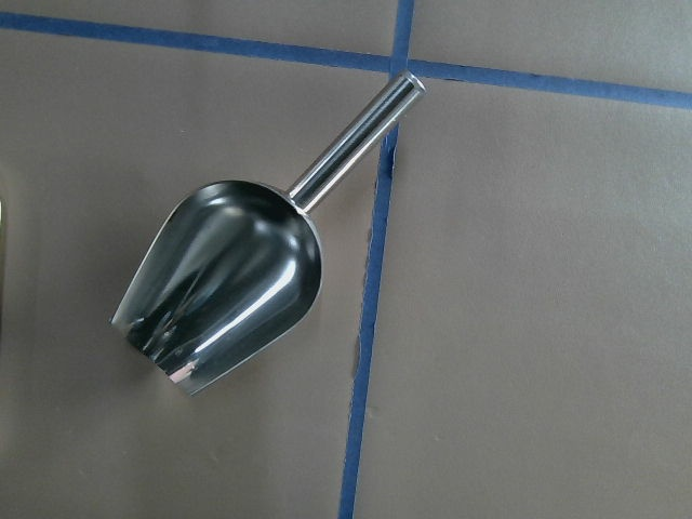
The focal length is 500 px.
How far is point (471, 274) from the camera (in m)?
0.334
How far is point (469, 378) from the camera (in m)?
0.340
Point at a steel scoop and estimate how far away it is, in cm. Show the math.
Pixel: (221, 287)
Edge pixels: (152, 360), (408, 73)
Size in the image = sqrt((408 - 152)**2 + (360 - 73)**2) = 385 px
True size ~ 23.3 cm
Depth = focal length * true size / size in the image = 500 * 23.3 / 385 = 30.3 cm
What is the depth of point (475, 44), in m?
0.320
